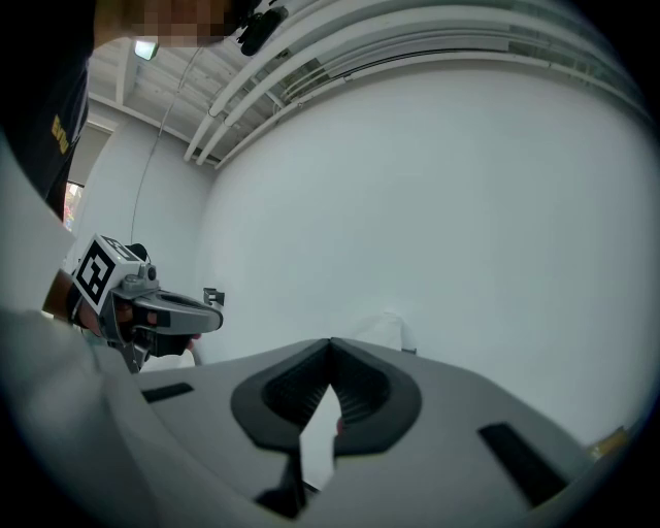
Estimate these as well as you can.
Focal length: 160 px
Of the surface at (x=224, y=185) and the surface at (x=385, y=124), the more remote from the camera is the surface at (x=224, y=185).
The vector from the surface at (x=385, y=124) to the surface at (x=436, y=239) has a length of twenty-two inches.
The distance from the camera to the surface at (x=199, y=259) is fifty-five inches.
